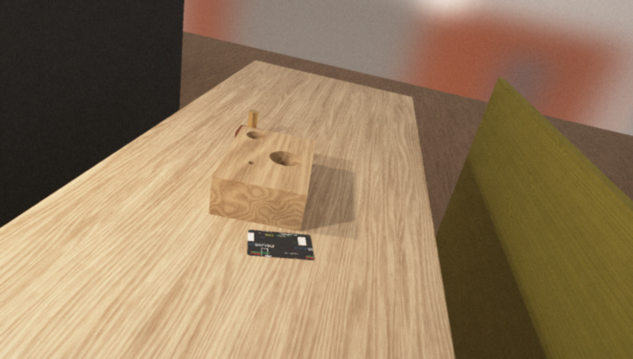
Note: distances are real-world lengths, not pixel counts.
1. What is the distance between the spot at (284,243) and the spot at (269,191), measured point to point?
approx. 7 cm
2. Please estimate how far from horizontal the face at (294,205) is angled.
approx. 90 deg
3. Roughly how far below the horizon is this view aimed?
approx. 27 deg
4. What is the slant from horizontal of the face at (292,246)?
approx. 0 deg
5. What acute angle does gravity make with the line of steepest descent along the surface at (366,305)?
approx. 90 deg
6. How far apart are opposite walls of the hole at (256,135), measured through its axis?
approx. 3 cm
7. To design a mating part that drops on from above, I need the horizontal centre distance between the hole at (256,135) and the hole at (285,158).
approx. 9 cm
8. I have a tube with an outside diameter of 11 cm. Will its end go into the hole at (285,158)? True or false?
false
